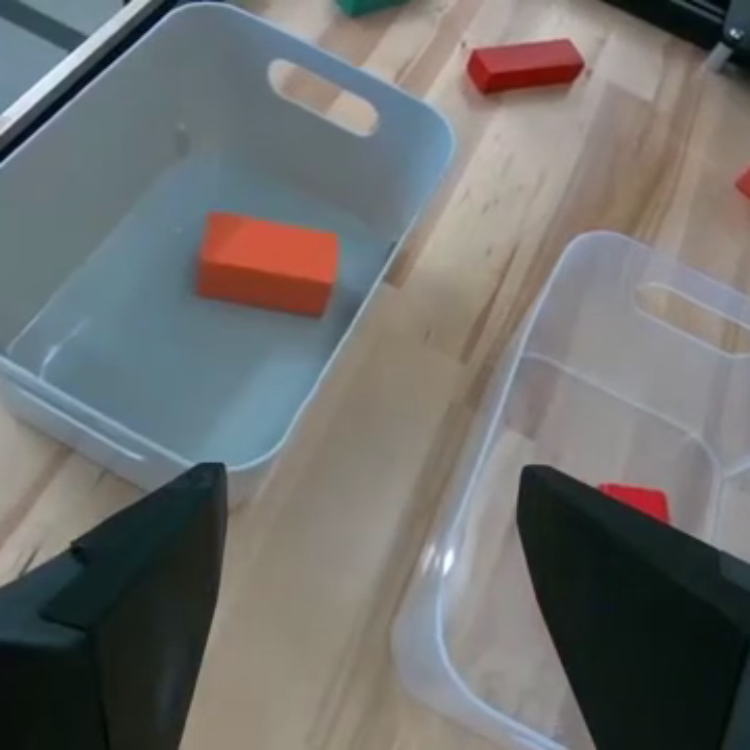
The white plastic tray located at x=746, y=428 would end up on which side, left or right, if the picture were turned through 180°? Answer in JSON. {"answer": "left"}
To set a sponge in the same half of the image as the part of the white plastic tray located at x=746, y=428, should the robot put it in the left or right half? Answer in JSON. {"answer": "right"}
